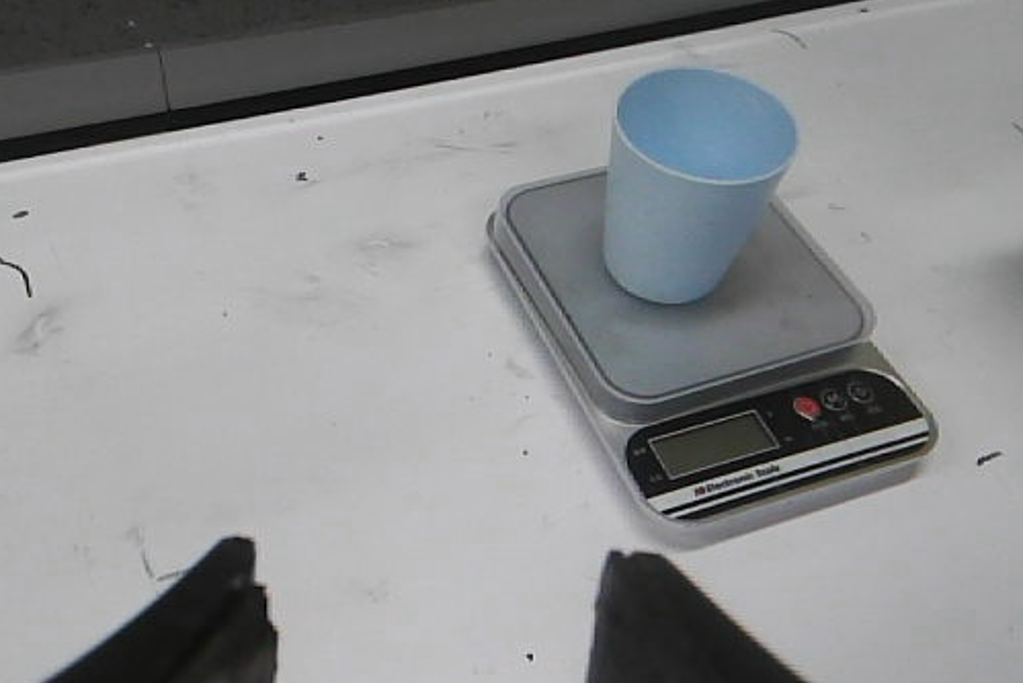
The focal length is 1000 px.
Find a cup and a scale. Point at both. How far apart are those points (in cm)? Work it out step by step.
Cup: pixel (704, 142), depth: about 44.5 cm
Scale: pixel (745, 407), depth: about 44.6 cm
Difference in the image plane: about 11.8 cm
Depth difference = 44.6 - 44.5 = 0.1 cm
Straight-line distance = sqrt(difference in the image plane^2 + depth difference^2) = sqrt(11.8^2 + 0.1^2) = 11.8 cm
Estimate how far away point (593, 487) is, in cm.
44.2
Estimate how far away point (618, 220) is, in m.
0.437
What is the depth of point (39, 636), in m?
0.383
